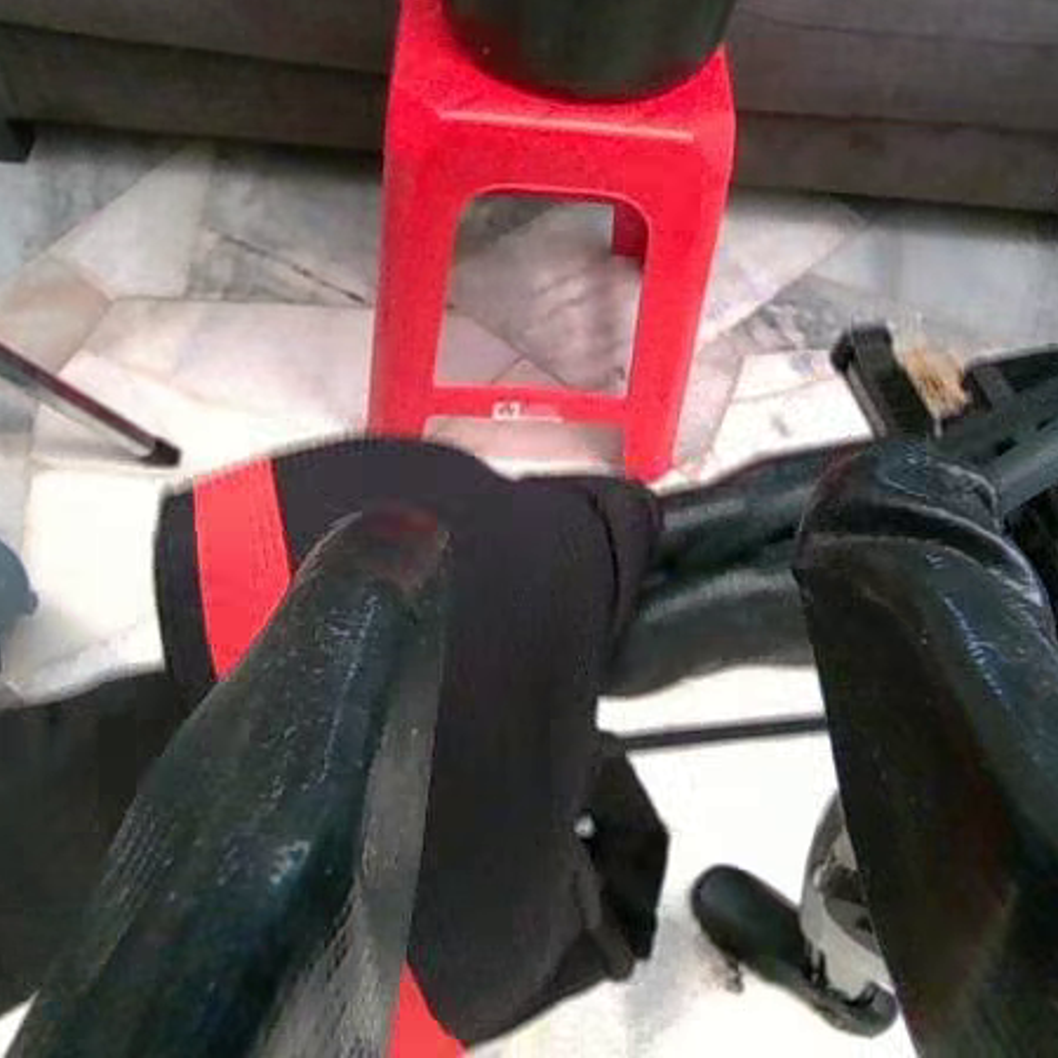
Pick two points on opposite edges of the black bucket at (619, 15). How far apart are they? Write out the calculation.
Actual size ≈ 20.1 cm
Opposite edges: (452, 15), (730, 15)
Size in the image = 730 - 452 = 278 px
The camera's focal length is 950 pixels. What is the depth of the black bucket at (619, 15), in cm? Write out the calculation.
Depth = focal length * actual size / size in the image = 950 * 20.1 / 278 = 68.7 cm
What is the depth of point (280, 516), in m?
0.157
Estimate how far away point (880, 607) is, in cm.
7.6
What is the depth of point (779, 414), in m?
1.074
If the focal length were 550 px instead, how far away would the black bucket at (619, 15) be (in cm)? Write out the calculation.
Depth = focal length * actual size / size in the image = 550 * 20.1 / 278 = 39.8 cm
